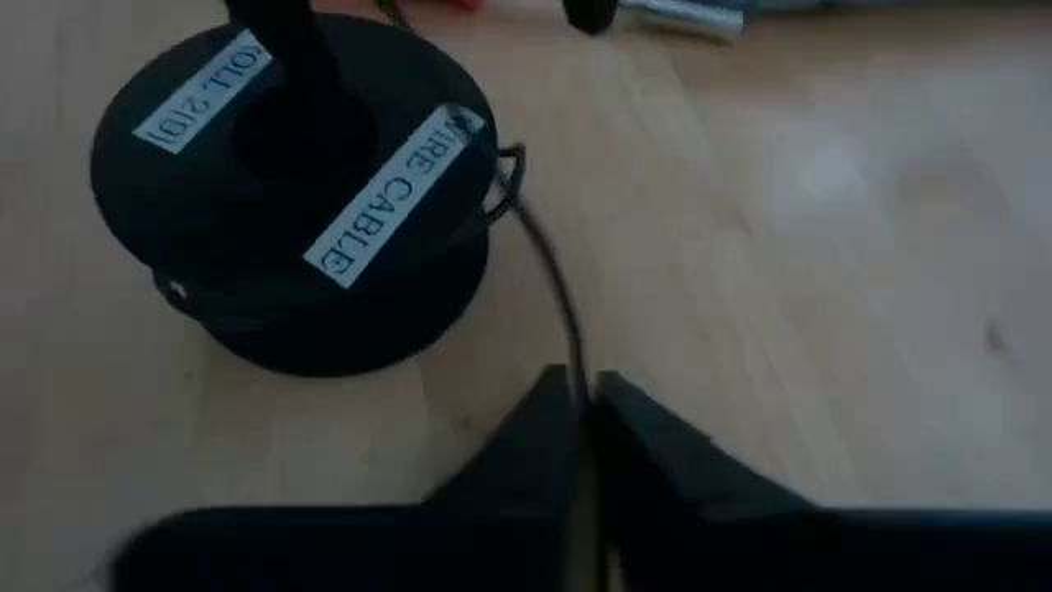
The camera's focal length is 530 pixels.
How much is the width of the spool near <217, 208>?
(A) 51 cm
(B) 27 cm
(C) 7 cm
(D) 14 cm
C
